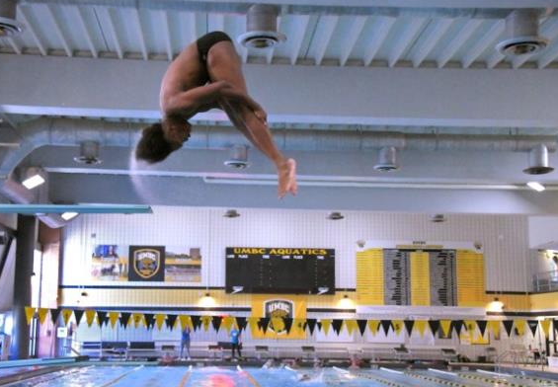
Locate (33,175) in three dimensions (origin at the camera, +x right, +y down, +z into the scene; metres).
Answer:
(-5.25, -0.39, 15.53)

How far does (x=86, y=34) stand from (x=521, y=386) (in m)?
13.3

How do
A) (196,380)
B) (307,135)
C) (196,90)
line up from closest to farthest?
(196,90)
(307,135)
(196,380)

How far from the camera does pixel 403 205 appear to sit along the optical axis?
19289 millimetres

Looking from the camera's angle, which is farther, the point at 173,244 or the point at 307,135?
the point at 173,244

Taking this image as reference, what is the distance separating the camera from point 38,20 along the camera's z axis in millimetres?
9926

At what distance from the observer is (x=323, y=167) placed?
1583cm

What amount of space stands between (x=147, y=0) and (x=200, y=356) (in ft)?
63.5

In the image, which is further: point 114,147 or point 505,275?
point 505,275

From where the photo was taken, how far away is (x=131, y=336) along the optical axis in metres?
26.0

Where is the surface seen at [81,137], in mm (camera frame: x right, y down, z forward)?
(-3735, -1055, 13752)

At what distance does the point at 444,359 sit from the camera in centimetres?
2628

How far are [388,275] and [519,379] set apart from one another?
8032mm

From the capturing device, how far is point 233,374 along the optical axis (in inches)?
792

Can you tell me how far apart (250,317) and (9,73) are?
54.1 feet

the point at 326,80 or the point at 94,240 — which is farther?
the point at 94,240

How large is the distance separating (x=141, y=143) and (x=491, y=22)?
7.46m

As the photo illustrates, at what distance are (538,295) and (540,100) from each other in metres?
17.8

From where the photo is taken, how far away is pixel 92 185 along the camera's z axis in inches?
736

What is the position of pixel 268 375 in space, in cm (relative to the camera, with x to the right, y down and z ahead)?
(-30, 498, 1989)

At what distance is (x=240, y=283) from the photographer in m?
26.7

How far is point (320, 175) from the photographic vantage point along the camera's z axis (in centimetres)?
1585

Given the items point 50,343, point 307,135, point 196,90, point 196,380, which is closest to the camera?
point 196,90
